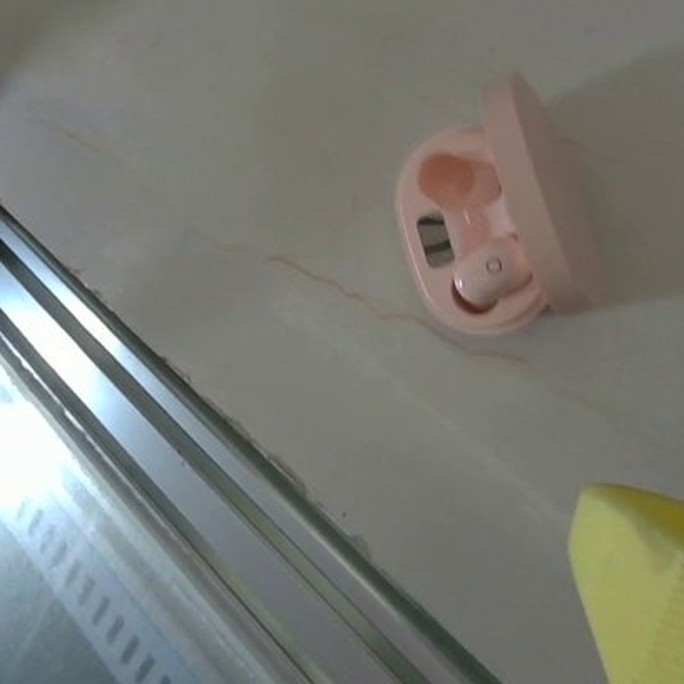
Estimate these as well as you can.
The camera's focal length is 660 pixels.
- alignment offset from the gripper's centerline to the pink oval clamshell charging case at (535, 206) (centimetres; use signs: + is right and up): [5.4, 2.4]
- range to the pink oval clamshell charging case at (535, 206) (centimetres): 13.9
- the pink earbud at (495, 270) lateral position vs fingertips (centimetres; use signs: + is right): 5.7
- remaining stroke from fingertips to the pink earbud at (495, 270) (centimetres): 8.7
